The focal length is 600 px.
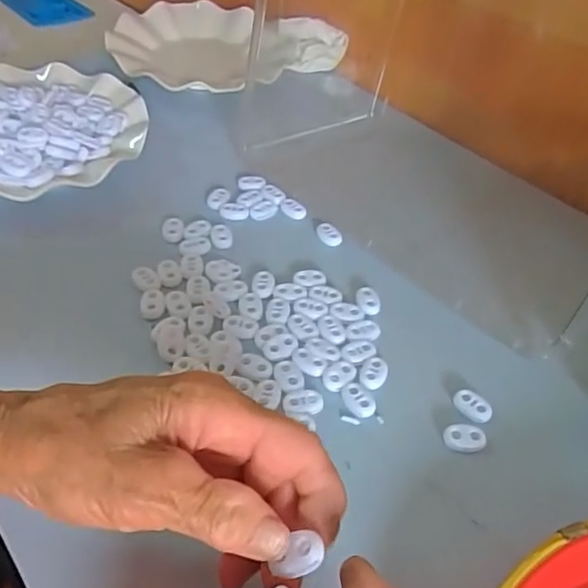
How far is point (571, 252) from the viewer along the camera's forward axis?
528mm

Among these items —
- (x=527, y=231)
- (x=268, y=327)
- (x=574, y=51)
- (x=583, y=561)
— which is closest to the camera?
(x=583, y=561)

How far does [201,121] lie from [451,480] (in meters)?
0.380

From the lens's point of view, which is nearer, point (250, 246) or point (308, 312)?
point (308, 312)

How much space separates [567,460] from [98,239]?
0.328 meters

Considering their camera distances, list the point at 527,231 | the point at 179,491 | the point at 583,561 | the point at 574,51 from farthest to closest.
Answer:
the point at 527,231
the point at 574,51
the point at 583,561
the point at 179,491

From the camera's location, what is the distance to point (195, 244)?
427 mm

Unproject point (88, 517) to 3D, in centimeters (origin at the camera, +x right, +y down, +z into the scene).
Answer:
(-6.9, 7.5, 20.2)

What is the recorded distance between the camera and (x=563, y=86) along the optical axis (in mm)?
443

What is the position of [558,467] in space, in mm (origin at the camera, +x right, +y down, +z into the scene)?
(139, 92, 318)

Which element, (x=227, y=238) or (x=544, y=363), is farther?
(x=227, y=238)

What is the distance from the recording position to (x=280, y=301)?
1.280 ft

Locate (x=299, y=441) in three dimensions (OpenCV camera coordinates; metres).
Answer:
(0.002, 0.055, 0.224)

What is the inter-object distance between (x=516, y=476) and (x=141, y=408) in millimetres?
204

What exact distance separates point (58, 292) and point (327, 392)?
227 millimetres

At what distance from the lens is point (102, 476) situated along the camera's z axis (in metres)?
0.198

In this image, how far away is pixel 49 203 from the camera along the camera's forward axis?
429mm

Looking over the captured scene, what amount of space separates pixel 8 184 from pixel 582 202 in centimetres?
45.4

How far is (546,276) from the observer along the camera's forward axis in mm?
548

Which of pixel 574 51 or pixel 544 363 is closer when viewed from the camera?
pixel 544 363

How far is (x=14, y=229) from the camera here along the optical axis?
1.392 ft

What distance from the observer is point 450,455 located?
31.8 centimetres

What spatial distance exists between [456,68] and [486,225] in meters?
0.144
